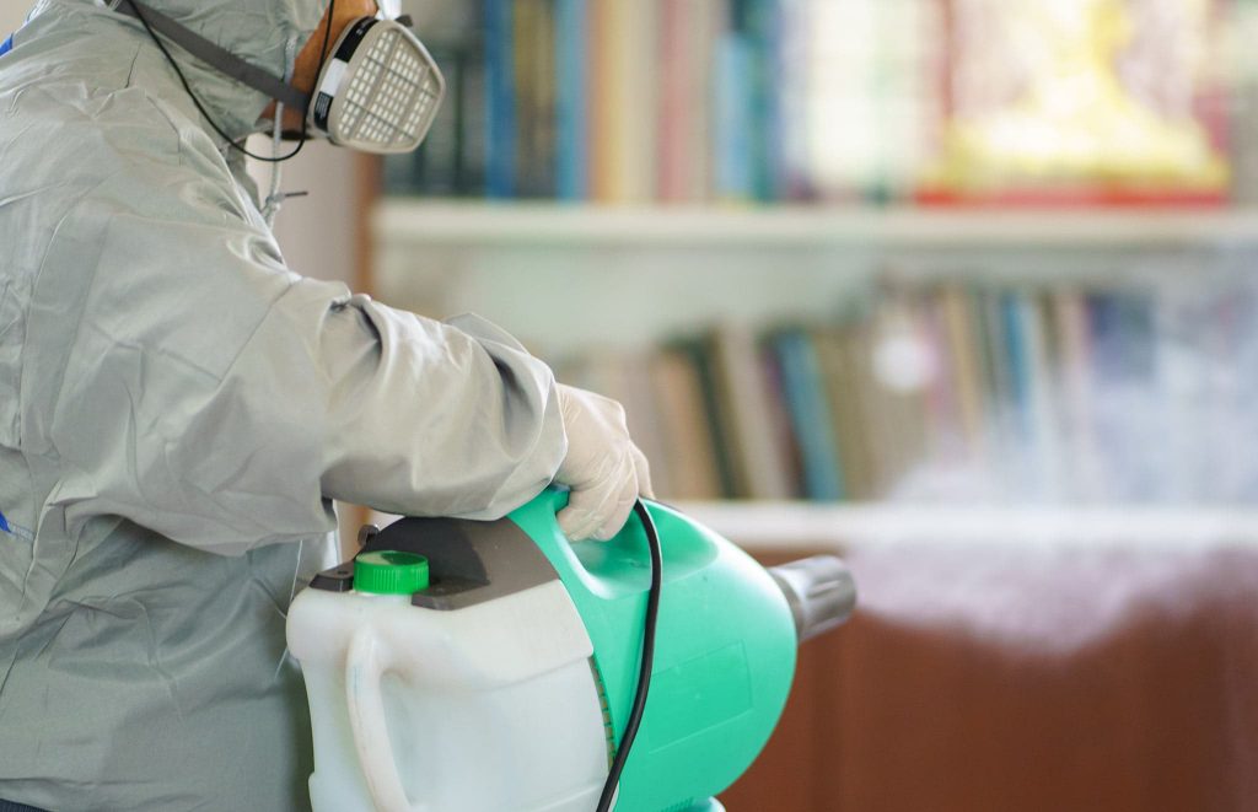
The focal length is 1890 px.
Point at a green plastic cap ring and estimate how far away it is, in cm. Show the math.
Location: (390, 573)
Opposite edges: (354, 573), (426, 574)
Size in pixels = sqrt((426 - 354)^2 + (574 - 573)^2) = 72 px
True size ≈ 4.6 cm
Distance from the camera = focal length * true size / size in pixels = 1890 * 4.6 / 72 = 120.8 cm
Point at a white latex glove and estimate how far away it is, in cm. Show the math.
Location: (597, 467)
Opposite edges: (591, 392), (605, 541)
Size in pixels = sqrt((605 - 591)^2 + (541 - 392)^2) = 150 px
True size ≈ 10.2 cm
Distance from the camera = focal length * true size / size in pixels = 1890 * 10.2 / 150 = 128.5 cm
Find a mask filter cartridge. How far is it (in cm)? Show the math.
Location: (377, 90)
Opposite edges: (353, 148), (404, 26)
Size in pixels = sqrt((404 - 353)^2 + (148 - 26)^2) = 132 px
True size ≈ 9.7 cm
Distance from the camera = focal length * true size / size in pixels = 1890 * 9.7 / 132 = 138.9 cm
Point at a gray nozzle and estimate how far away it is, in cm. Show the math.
Location: (817, 593)
Opposite edges: (795, 560), (837, 625)
Size in pixels = sqrt((837 - 795)^2 + (625 - 560)^2) = 77 px
True size ≈ 6.0 cm
Distance from the camera = focal length * true size / size in pixels = 1890 * 6.0 / 77 = 147.3 cm
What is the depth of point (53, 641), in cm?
122.7
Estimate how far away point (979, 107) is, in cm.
235.1
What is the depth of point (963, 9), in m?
2.324
